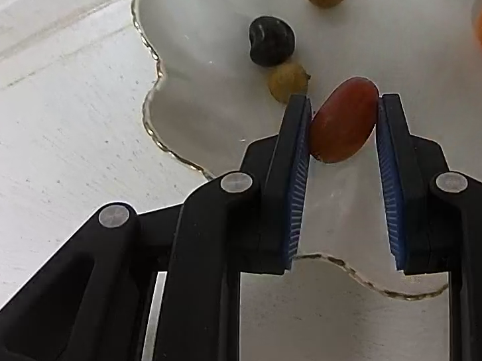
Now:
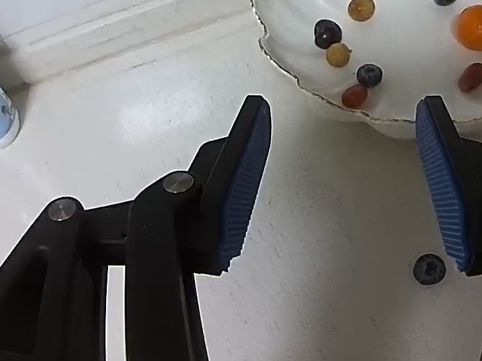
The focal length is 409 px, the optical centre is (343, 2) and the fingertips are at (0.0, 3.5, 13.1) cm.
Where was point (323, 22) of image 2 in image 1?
[262, 20]
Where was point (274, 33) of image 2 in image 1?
[173, 56]
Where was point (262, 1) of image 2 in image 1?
[152, 4]
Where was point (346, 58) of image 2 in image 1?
[301, 86]
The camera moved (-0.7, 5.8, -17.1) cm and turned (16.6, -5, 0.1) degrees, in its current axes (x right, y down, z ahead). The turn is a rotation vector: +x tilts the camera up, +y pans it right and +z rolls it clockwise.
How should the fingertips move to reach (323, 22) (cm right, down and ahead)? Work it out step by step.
Same point in image 1: (262, 20)
Lens distortion: small
Without the rotation = (262, 20) rotated by (-16.6, 5, -0.1) degrees = (295, 143)
Parallax in y = 143 - 22 = 121 px
Pixels from centre = 143 - 2 = 141 px
Depth = (focal length · move down - pixels from centre · move ahead) / parallax = (409 · 5.8 - 141 · (-17.1)) / 121 = (2372.2 - (-2411.1)) / 121 = 4783.3 / 121 = 39.5 cm
Right of the camera = (x - centre x) · depth / focal length = (323 - 343) · 39.5 / 409 = -1.9 cm
Down from the camera = (y - centre y) · depth / focal length = (22 - 2) · 39.5 / 409 = 1.9 cm
From the fingertips = (right, down, depth) - fingertips = (-1.9, 1.9, 39.5) - (0.0, 3.5, 13.1) = (-1.9, -1.6, 26.4) cm
Would closing now pinch that exact spot? no
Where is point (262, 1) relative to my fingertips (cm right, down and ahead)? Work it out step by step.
Same point in image 1: (152, 4)
Lens distortion: large, but it mostly cancels out here
Without the rotation = (152, 4) rotated by (-16.6, 5, -0.1) degrees = (187, 124)
Parallax in y = 124 - 1 = 123 px
Pixels from centre = 124 - 2 = 122 px
Depth = (focal length · move down - pixels from centre · move ahead) / parallax = (409 · 5.8 - 122 · (-17.1)) / 123 = (2372.2 - (-2086.2)) / 123 = 4458.4 / 123 = 36.2 cm
Right of the camera = (x - centre x) · depth / focal length = (262 - 343) · 36.2 / 409 = -7.2 cm
Down from the camera = (y - centre y) · depth / focal length = (1 - 2) · 36.2 / 409 = -0.1 cm
From the fingertips = (right, down, depth) - fingertips = (-7.2, -0.1, 36.2) - (0.0, 3.5, 13.1) = (-7.2, -3.6, 23.1) cm
Would closing now pinch that exact spot? no
